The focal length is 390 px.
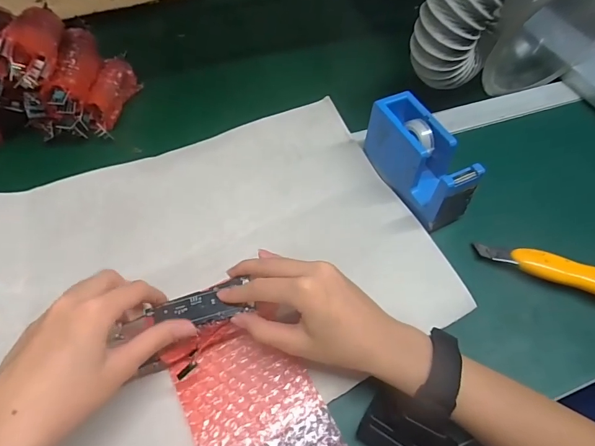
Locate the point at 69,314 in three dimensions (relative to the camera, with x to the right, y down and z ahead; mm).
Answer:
(-139, 56, 253)

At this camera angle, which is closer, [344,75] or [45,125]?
[45,125]

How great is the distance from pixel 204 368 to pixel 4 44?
367 mm

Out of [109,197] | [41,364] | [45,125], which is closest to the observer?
[41,364]

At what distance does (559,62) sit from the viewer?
0.518 m

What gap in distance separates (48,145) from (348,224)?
0.367 m

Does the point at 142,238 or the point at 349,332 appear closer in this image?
the point at 349,332

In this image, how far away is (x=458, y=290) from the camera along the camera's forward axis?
347 mm

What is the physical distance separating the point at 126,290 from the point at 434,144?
297 millimetres

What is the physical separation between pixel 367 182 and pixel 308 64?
0.253 meters

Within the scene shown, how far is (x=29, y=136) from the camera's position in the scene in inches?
19.20

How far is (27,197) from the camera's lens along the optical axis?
16.03 inches

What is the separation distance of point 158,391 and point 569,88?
24.51 inches

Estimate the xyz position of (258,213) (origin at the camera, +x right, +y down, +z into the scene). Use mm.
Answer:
(-39, -10, 415)

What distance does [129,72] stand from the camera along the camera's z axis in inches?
20.94

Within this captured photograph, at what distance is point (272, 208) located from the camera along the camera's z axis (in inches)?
16.41

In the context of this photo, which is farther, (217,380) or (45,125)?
(45,125)

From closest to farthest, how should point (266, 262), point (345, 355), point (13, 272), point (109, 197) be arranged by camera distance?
point (345, 355) → point (266, 262) → point (13, 272) → point (109, 197)

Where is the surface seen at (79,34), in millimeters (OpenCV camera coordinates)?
(-260, -226, 492)

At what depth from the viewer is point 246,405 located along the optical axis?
1.010ft

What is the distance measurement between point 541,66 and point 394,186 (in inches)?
12.12

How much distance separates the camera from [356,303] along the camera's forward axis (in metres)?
0.282

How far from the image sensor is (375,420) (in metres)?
0.278
